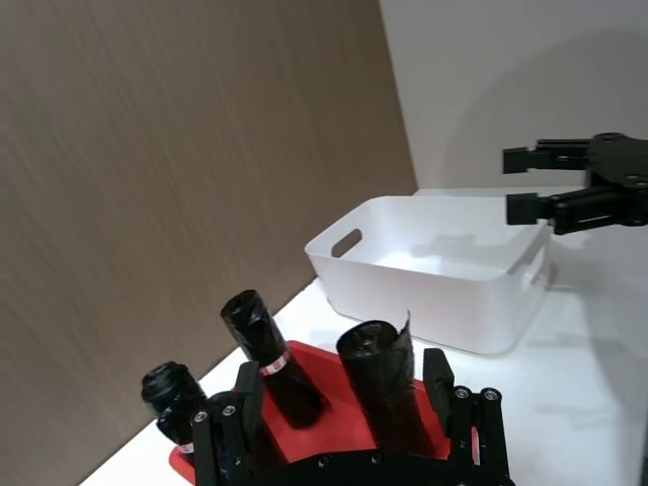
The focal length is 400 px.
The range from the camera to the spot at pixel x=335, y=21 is 722 millimeters.
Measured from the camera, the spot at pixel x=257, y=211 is 635 millimeters away.
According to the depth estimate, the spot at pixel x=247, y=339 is 393 millimeters from the camera.
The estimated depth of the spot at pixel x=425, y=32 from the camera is 782 millimeters.
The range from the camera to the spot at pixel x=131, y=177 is 490 millimeters.
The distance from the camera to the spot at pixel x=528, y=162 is 304 millimeters.
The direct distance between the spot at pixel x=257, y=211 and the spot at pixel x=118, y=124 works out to 232 millimeters.
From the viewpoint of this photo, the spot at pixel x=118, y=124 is 475 millimeters away.
